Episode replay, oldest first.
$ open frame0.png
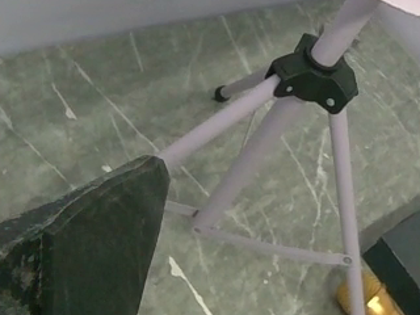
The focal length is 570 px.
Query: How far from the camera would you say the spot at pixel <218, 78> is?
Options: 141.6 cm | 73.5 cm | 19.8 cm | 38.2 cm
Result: 73.5 cm
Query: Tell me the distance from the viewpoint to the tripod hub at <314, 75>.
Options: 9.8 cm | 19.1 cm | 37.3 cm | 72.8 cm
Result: 37.3 cm
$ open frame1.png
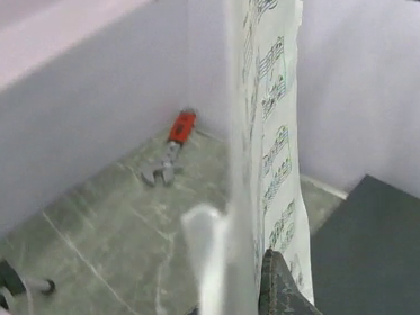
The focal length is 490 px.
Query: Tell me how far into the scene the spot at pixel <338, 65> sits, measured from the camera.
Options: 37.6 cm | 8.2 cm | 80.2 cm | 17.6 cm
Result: 80.2 cm
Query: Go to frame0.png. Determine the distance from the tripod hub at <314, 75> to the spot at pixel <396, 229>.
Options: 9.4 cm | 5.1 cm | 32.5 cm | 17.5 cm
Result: 32.5 cm
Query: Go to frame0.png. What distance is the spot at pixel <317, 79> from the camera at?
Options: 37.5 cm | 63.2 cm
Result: 37.5 cm
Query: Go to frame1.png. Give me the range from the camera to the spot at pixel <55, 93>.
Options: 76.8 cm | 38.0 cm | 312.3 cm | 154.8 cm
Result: 76.8 cm
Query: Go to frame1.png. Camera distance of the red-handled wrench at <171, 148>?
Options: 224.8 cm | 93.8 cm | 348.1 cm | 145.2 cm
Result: 93.8 cm
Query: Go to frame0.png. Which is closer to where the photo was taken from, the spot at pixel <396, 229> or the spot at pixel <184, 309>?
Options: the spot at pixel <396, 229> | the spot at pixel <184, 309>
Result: the spot at pixel <184, 309>
